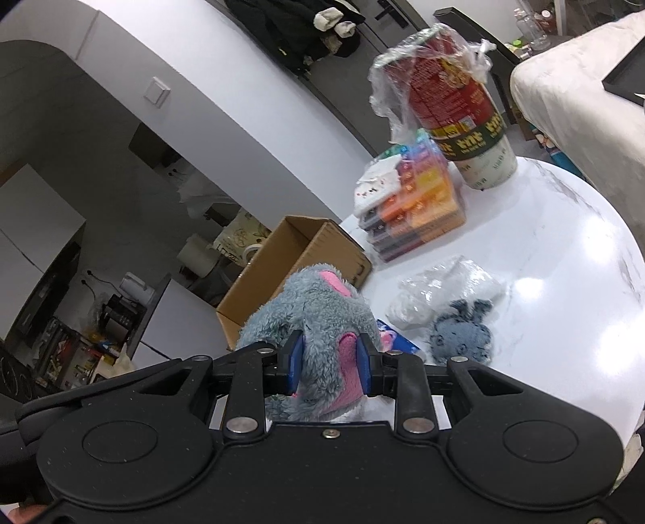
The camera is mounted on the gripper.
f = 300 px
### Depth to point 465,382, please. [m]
0.074 metres

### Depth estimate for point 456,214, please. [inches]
13.1 inches

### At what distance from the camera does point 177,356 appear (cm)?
153.5 centimetres

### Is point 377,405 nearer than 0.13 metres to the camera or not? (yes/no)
no

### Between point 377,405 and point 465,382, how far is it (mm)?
226 millimetres

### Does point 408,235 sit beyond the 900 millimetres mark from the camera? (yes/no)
no

